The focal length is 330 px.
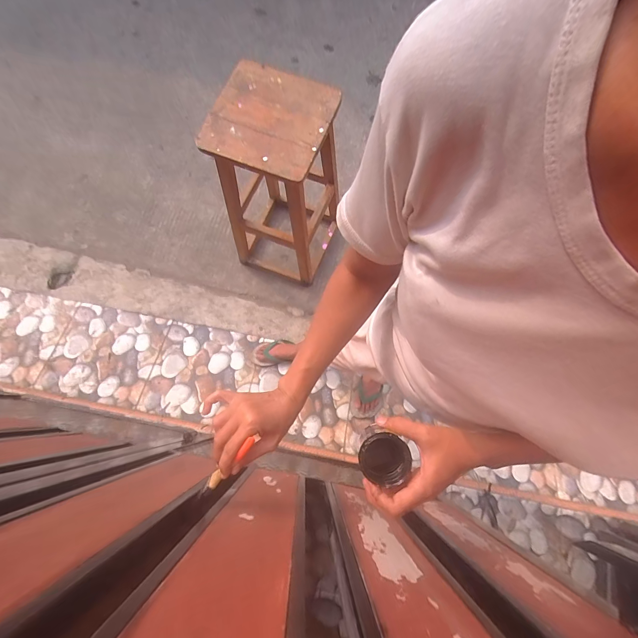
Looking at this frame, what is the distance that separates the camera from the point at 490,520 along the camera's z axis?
3.803 ft

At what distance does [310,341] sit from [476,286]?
0.871ft

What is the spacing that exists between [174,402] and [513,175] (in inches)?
52.15

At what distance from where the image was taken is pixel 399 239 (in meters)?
0.279

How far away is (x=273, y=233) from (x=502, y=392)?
1041mm

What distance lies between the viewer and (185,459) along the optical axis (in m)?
0.705

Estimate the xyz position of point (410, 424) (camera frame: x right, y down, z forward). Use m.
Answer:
(0.104, 0.120, 0.374)

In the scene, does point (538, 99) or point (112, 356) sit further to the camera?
point (112, 356)

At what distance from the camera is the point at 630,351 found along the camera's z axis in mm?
185

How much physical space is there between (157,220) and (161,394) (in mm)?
882

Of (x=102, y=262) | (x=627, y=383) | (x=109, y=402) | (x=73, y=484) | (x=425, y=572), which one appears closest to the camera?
(x=627, y=383)

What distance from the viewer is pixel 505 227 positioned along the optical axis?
0.613ft

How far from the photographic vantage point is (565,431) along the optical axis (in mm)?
241

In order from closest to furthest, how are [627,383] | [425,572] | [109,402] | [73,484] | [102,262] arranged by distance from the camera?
[627,383] < [425,572] < [73,484] < [109,402] < [102,262]

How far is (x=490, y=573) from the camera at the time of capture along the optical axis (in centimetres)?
41.2

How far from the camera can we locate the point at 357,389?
4.329 ft

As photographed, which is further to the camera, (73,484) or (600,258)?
(73,484)

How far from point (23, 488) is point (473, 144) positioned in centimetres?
55.9

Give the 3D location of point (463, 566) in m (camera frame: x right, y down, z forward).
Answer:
(0.187, 0.321, 0.425)

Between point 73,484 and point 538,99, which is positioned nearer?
point 538,99

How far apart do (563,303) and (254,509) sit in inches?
18.14

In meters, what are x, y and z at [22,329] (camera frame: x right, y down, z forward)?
(-1.193, 0.041, 1.320)

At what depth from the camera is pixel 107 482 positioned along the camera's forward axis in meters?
0.461
